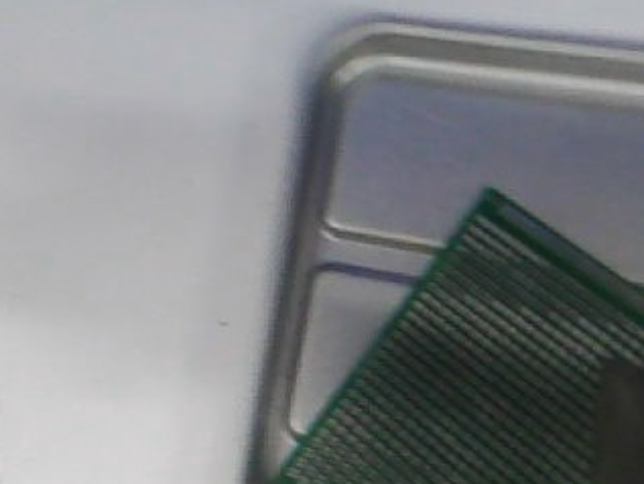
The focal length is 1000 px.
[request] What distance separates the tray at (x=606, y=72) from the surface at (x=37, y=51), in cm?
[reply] 13.4 centimeters or so.
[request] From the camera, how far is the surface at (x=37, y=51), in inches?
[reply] The camera is 9.5 inches from the surface at (x=37, y=51).
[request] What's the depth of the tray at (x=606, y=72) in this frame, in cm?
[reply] Somewhere near 21.7 centimeters.
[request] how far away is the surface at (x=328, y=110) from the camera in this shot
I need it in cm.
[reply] It's roughly 22.4 centimeters from the lens.
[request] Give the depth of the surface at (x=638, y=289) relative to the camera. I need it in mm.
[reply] About 209 millimeters from the camera.
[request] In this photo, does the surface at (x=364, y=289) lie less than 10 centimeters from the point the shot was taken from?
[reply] No
